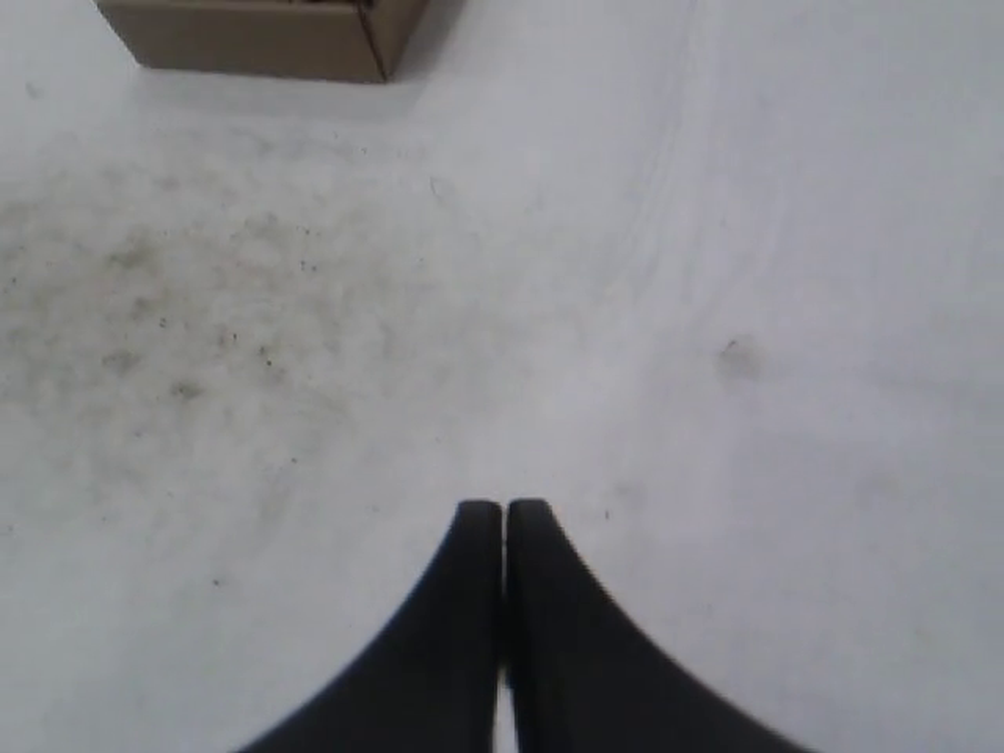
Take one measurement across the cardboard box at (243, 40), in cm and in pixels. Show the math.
Physical size ≈ 15.5 cm
Opposite edges: (124, 40), (407, 40)
Size in the image = 407 - 124 = 283 px
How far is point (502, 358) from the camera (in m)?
0.289
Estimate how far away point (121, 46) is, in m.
0.440
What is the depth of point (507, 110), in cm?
36.4
